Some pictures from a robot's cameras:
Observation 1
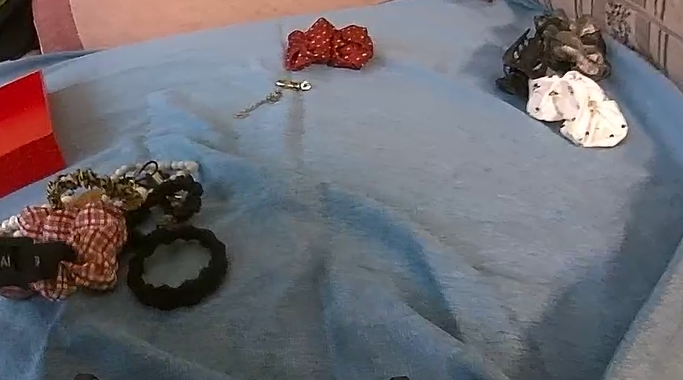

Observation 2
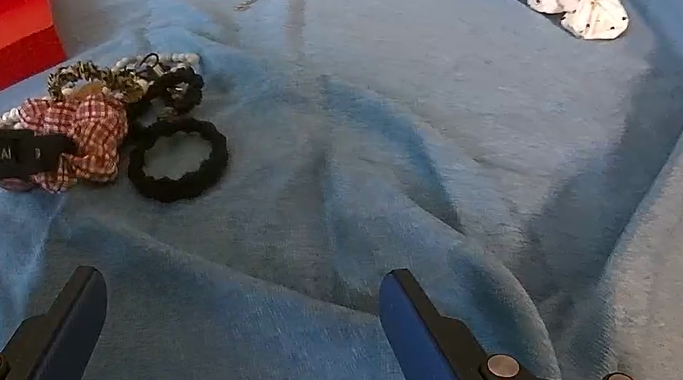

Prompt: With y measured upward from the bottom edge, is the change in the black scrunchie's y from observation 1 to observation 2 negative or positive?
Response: Positive.

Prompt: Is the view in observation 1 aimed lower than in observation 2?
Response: No.

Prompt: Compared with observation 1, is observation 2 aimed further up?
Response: No.

